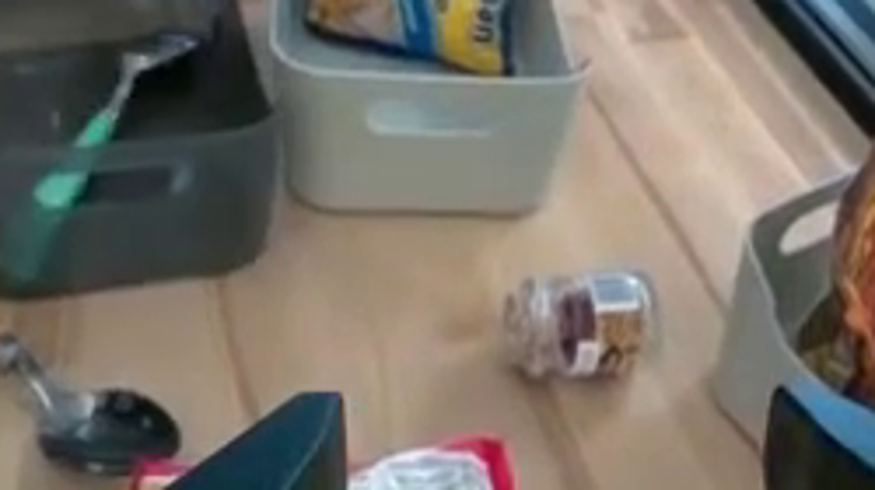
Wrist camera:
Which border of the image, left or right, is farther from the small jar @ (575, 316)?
left

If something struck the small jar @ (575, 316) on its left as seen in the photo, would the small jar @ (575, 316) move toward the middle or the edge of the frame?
the edge

